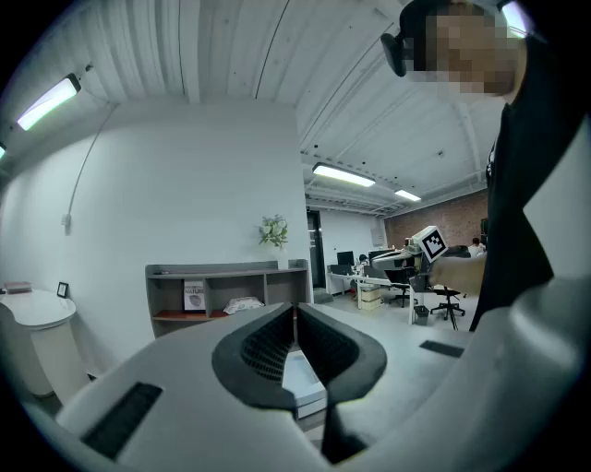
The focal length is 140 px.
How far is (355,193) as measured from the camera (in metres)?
3.589

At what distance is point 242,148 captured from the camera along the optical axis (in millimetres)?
921

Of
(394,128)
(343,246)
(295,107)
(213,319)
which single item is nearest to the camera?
(213,319)

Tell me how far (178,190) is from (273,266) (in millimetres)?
790

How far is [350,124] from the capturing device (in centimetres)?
154.1

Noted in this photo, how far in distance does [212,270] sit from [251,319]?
79.4 cm

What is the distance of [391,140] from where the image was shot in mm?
1728

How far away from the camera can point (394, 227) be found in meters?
5.008

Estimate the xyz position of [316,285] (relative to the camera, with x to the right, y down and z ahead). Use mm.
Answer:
(657, 1509, 4074)

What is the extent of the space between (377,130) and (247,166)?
1.979m

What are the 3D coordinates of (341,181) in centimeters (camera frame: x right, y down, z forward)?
(108.5, -128.2, 303.7)

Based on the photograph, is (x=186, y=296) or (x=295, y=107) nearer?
(x=186, y=296)

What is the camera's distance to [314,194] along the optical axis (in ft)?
11.458

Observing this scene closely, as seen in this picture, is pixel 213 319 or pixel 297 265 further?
pixel 297 265

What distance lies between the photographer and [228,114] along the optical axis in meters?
0.920

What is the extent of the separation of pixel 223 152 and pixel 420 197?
4.793m

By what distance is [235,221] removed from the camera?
0.824 m
